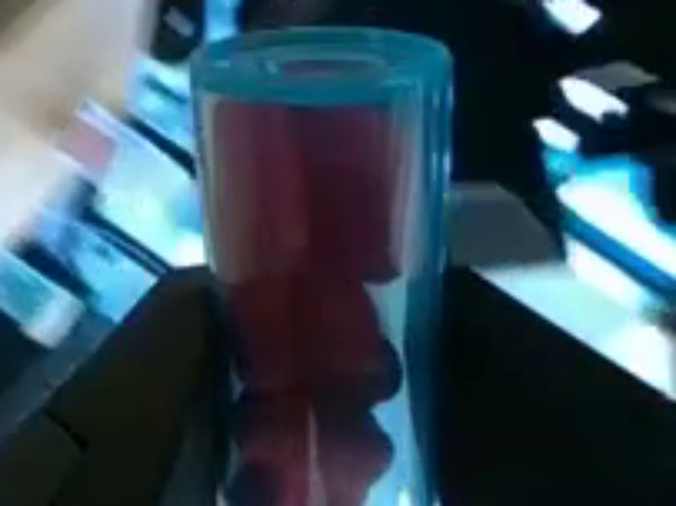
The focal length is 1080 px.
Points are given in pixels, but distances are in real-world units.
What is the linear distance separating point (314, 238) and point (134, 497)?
1.31 inches

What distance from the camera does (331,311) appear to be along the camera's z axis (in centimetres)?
9.3

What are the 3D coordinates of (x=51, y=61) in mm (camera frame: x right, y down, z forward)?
(-129, -85, 467)

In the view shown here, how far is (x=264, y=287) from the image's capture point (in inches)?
3.68

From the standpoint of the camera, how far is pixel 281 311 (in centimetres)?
9.3

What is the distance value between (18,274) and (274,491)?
43.0 centimetres

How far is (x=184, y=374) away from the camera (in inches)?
3.20

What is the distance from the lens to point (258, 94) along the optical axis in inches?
3.49

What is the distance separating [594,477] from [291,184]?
0.034 meters

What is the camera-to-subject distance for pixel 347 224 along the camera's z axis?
0.300 ft

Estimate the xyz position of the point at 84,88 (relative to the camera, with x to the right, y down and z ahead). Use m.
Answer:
(-0.127, -0.082, 0.524)

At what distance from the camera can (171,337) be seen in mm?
88

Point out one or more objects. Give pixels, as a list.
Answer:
- clear red-filled bottle (311,357)

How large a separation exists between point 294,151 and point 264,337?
17mm

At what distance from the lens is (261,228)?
0.092 meters
